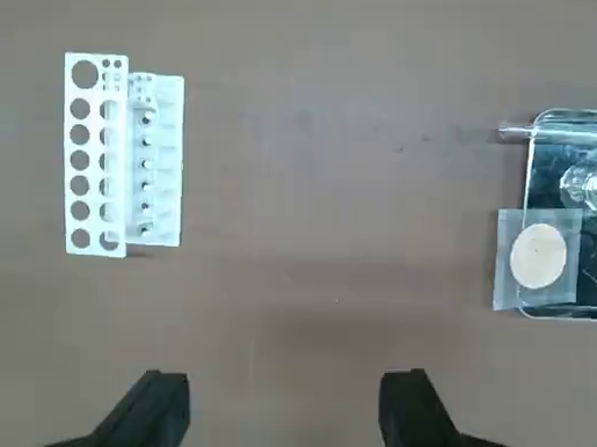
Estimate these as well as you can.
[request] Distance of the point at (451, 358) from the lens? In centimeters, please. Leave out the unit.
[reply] 59.0
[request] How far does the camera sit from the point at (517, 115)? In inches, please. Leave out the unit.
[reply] 21.7
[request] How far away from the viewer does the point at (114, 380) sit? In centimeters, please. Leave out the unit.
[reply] 63.5
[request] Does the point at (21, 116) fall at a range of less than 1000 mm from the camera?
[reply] yes
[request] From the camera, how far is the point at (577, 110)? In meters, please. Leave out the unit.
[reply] 0.537
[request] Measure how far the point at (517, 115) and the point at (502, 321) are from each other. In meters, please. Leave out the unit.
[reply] 0.267
